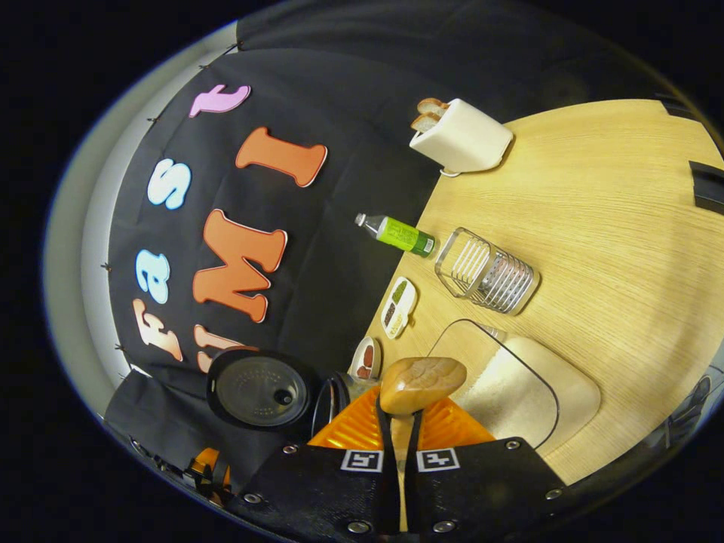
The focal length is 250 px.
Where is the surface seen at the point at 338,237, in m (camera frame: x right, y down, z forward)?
(-0.078, -0.122, 0.764)

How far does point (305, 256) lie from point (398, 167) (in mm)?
442

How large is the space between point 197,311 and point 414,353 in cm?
85.0

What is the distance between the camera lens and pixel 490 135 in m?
0.342

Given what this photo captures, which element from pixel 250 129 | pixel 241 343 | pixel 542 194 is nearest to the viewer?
pixel 542 194

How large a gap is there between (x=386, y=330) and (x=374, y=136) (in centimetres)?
67.4

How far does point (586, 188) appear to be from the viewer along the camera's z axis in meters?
0.189

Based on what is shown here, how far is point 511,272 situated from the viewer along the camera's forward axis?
221 millimetres

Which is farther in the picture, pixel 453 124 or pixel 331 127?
pixel 331 127

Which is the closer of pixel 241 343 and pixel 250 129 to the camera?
pixel 250 129

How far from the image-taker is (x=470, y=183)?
0.507 meters

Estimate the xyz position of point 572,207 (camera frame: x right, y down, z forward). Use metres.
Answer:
(0.271, -0.101, 0.212)

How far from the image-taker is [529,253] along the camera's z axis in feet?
0.916

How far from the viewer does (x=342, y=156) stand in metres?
0.666

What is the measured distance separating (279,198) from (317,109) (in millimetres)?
357

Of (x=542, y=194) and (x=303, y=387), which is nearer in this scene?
(x=542, y=194)

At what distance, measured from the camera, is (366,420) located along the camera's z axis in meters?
0.095

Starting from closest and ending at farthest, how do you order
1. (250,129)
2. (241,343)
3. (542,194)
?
(542,194) < (250,129) < (241,343)

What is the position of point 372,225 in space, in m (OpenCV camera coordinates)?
(0.021, -0.113, 0.514)

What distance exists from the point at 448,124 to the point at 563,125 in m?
0.225

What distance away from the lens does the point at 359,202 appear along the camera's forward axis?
0.725 meters

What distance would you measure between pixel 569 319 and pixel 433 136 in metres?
0.417

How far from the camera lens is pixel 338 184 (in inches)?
27.56
